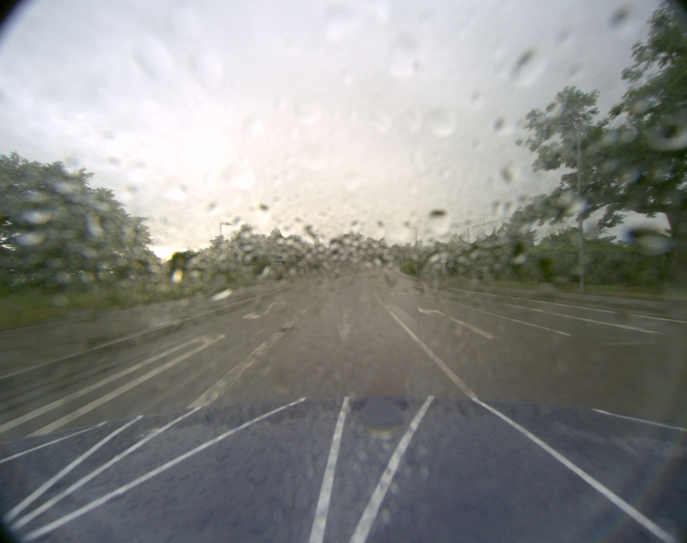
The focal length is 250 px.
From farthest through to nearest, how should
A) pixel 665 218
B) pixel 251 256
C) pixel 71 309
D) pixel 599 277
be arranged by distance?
pixel 251 256, pixel 599 277, pixel 665 218, pixel 71 309

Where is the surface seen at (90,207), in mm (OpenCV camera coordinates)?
(-15281, -3838, 15278)

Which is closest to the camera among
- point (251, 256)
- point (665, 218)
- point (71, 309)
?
point (71, 309)

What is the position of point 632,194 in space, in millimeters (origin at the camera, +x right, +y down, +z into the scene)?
(14077, -3766, 11848)

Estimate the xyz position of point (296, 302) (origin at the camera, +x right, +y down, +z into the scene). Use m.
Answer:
(-2.42, 1.58, 12.87)

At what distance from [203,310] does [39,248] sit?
1244 centimetres

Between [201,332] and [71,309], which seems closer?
[201,332]

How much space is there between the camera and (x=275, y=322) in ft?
26.6

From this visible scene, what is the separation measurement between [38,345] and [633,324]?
45.4 ft

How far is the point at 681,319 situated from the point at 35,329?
57.4 ft

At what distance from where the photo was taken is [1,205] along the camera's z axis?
13.2 m

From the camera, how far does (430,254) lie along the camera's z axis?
3418 cm

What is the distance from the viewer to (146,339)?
5653mm

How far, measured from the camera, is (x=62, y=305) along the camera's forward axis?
921cm

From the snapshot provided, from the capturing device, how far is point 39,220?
566 inches

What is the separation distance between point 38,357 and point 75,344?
2.62 feet

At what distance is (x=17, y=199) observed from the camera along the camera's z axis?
43.3ft

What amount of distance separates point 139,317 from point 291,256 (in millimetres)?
41040

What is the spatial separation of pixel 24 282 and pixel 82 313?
29.2 feet

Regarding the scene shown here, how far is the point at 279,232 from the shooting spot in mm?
50281

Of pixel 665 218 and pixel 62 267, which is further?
pixel 62 267

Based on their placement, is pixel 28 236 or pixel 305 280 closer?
pixel 28 236

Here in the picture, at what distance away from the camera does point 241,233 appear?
51.6 m
